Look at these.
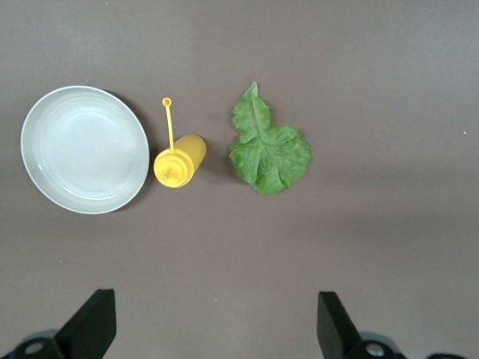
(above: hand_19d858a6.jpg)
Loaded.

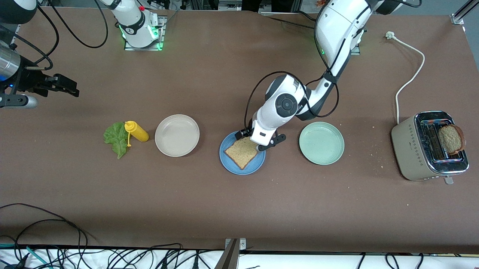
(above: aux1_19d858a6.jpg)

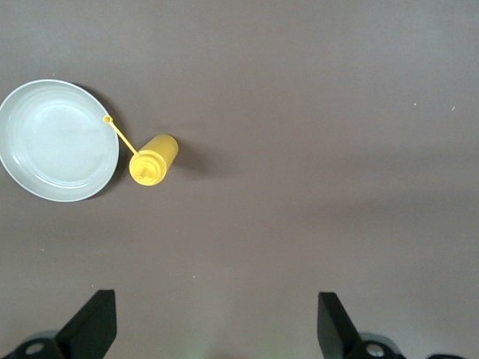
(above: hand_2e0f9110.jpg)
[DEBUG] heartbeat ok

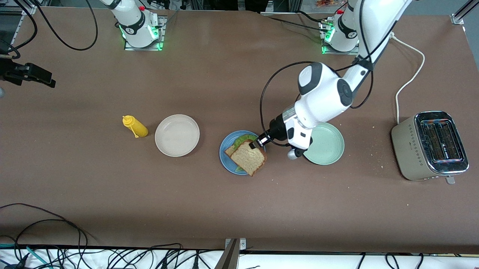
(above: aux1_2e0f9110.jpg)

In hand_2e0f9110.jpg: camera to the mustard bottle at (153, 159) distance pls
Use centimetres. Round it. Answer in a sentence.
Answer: In camera coordinates, the mustard bottle at (153, 159) has a depth of 43 cm.
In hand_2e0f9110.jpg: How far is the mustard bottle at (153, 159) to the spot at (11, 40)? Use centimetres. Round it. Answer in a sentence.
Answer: The distance separating the mustard bottle at (153, 159) and the spot at (11, 40) is roughly 33 cm.
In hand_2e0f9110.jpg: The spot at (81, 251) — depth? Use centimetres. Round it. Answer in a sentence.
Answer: Measured from the camera, the spot at (81, 251) is 63 cm away.
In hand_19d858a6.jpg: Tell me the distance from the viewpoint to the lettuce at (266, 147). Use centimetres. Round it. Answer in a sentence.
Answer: Seen from the camera, the lettuce at (266, 147) lies at a depth of 53 cm.
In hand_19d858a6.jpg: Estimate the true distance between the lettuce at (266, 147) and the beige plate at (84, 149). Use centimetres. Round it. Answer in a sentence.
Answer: Going straight from the lettuce at (266, 147) to the beige plate at (84, 149) covers 29 cm.
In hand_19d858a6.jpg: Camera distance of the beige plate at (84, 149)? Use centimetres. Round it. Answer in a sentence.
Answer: The range from the camera to the beige plate at (84, 149) is 55 cm.
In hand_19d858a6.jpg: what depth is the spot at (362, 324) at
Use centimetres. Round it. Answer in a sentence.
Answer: Measured from the camera, the spot at (362, 324) is 62 cm away.
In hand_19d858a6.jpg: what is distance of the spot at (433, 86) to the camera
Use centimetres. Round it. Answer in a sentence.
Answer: As far as I can tell, the spot at (433, 86) is 51 cm from the camera.
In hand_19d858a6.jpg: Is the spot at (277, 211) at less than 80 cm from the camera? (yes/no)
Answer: Yes
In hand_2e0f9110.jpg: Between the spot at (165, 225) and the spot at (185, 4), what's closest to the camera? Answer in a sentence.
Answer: Depth-wise, of the spot at (165, 225) and the spot at (185, 4), the nearer is the spot at (185, 4).
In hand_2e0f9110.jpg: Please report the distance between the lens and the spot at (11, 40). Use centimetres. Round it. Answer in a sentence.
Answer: The spot at (11, 40) lies at roughly 53 cm from the camera.
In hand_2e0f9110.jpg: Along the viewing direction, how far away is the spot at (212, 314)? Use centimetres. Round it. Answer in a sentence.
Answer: The estimated depth of the spot at (212, 314) from the camera is 67 cm.
